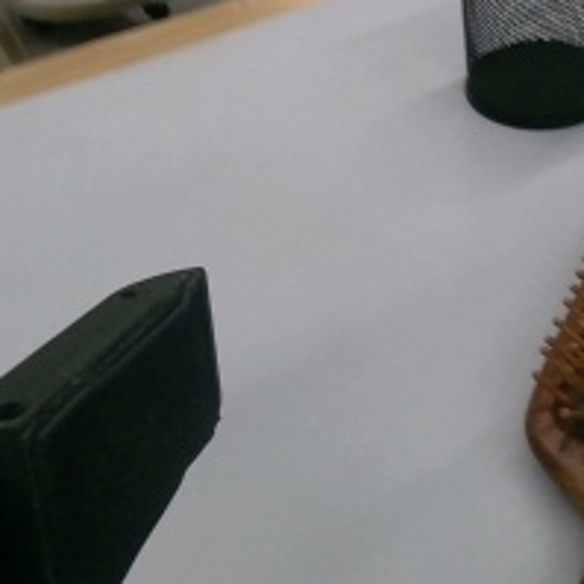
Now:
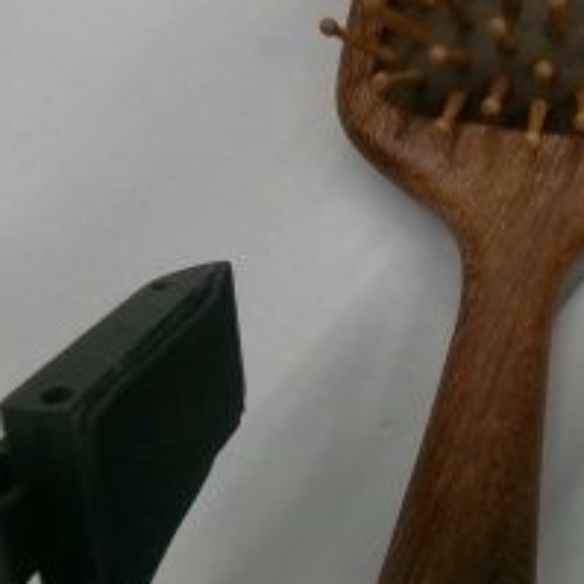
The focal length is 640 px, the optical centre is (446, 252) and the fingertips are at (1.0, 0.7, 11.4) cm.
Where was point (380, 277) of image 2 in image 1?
[526, 542]
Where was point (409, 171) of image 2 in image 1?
[564, 472]
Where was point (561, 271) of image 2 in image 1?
out of view
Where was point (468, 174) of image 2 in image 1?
out of view
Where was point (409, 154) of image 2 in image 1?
[566, 461]
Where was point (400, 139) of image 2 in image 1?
[562, 451]
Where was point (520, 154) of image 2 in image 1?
out of view
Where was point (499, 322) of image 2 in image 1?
out of view
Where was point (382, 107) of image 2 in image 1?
[555, 428]
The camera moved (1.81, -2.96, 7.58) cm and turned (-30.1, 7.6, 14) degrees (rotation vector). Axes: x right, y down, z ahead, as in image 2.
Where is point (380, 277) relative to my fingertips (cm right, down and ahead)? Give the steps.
In image 1: (526, 542)
Lens distortion: small
Without the rotation = (526, 542) rotated by (30.1, -7.6, -14) degrees = (459, 174)
Shift in y = 174 - 277 = -103 px
Pixels from centre = 174 - 252 = -78 px
Depth = (focal length × move down - pixels from centre × move ahead) / shift = (640 × (-2.96) - (-78) × 7.58) / (-103) = (-1894.4 - (-591.24)) / (-103) = -1303.16 / (-103) = 12.7 cm
Right of the camera = (x - centre x) × depth / focal length = (380 - 446) × 12.7 / 640 = -1.3 cm
Down from the camera = (y - centre y) × depth / focal length = (277 - 252) × 12.7 / 640 = 0.5 cm
From the fingertips = (right, down, depth) - fingertips = (-1.3, 0.5, 12.7) - (1.0, 0.7, 11.4) = (-2.3, -0.2, 1.3) cm
Between the fingers? maybe
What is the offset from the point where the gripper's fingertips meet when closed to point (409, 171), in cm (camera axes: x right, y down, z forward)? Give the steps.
In image 1: (564, 472)
Lens distortion: small
Without the rotation = (564, 472) rotated by (30.1, -7.6, -14) degrees = (481, 105)
Shift in x = 481 - 409 = 72 px
Pixels from centre = 481 - 446 = 35 px
Depth = (focal length × move right - pixels from centre × move ahead) / shift = (640 × 1.81 - 35 × 7.58) / 72 = (1158.4 - 265.3) / 72 = 893.1 / 72 = 12.4 cm
Right of the camera = (x - centre x) × depth / focal length = (409 - 446) × 12.4 / 640 = -0.7 cm
Down from the camera = (y - centre y) × depth / focal length = (171 - 252) × 12.4 / 640 = -1.6 cm
From the fingertips = (right, down, depth) - fingertips = (-0.7, -1.6, 12.4) - (1.0, 0.7, 11.4) = (-1.7, -2.3, 1.0) cm
Between the fingers? no
